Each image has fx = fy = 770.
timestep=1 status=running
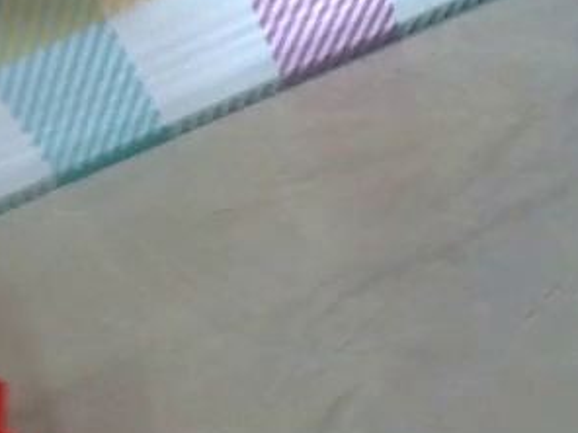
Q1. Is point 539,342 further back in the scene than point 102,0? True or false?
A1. False.

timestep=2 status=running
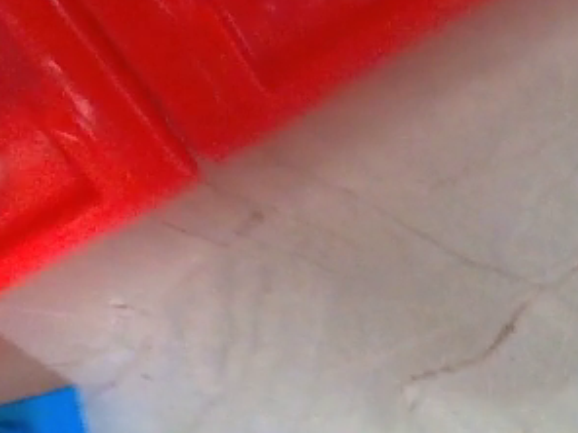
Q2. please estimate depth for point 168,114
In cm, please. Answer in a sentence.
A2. Point 168,114 sits 12 centimetres from the camera.

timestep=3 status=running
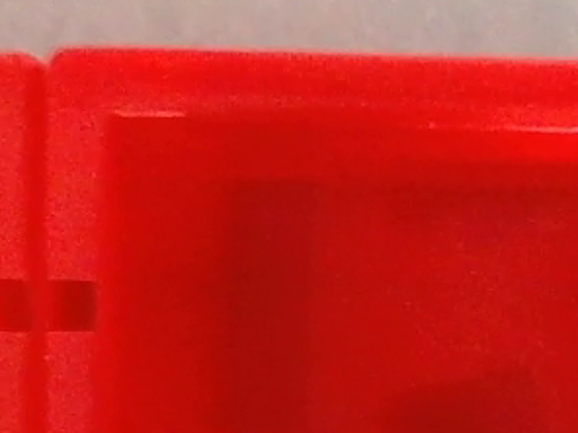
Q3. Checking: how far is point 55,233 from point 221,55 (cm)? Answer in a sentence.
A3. A string stretched from point 55,233 to point 221,55 would measure 3 centimetres.

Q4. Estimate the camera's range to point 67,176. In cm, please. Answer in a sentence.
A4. Point 67,176 lies at roughly 10 centimetres from the camera.

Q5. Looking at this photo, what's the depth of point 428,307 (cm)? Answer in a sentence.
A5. In this image, the depth of point 428,307 is roughly 17 centimetres.

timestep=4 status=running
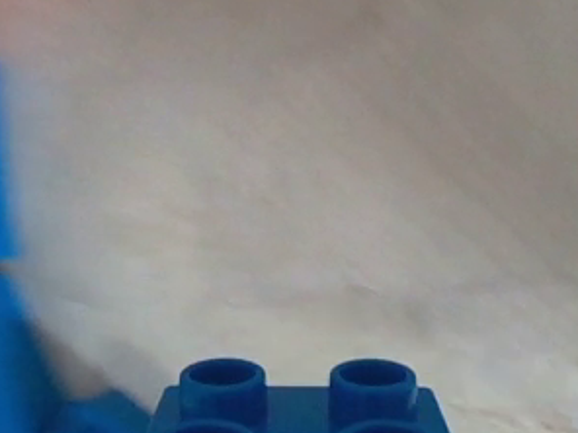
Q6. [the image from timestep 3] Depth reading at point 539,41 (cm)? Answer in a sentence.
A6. Point 539,41 lies at roughly 18 centimetres from the camera.

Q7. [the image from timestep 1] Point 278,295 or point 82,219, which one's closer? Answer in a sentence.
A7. Of the two, point 82,219 and point 278,295, the one nearest the camera is point 278,295.

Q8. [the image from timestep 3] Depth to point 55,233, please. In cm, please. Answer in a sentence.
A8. The estimated depth of point 55,233 from the camera is 10 centimetres.

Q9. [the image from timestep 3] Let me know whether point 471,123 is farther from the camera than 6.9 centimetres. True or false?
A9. True.

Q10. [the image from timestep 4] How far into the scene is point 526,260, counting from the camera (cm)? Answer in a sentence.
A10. Seen from the camera, point 526,260 lies at a depth of 16 centimetres.

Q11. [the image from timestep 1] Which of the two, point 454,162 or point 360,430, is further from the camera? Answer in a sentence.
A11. Of point 454,162 and point 360,430, the one farther from the camera is point 454,162.

